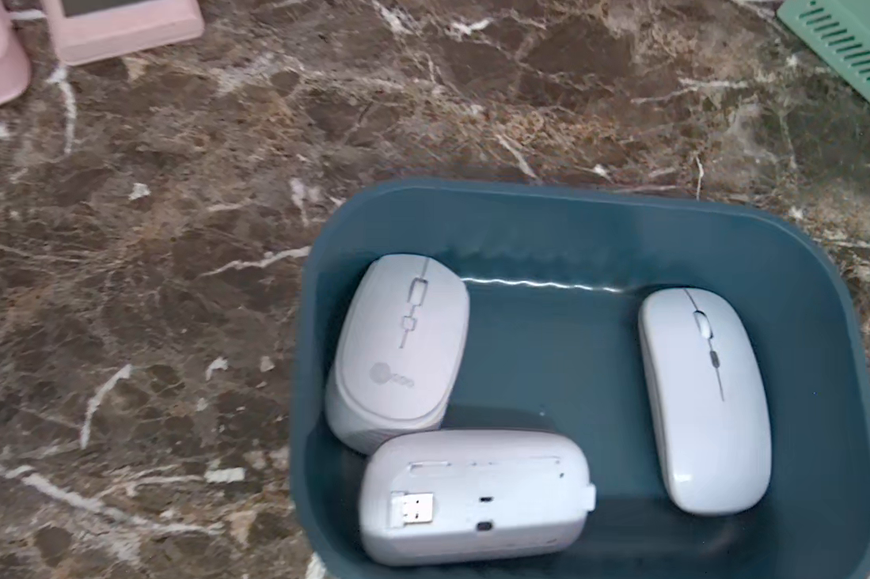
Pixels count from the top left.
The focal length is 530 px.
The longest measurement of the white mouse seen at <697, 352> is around 10.9 cm.
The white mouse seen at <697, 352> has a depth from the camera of 27.0 cm.
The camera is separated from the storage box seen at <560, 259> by 28.1 cm.
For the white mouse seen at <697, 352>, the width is 6.0 cm.
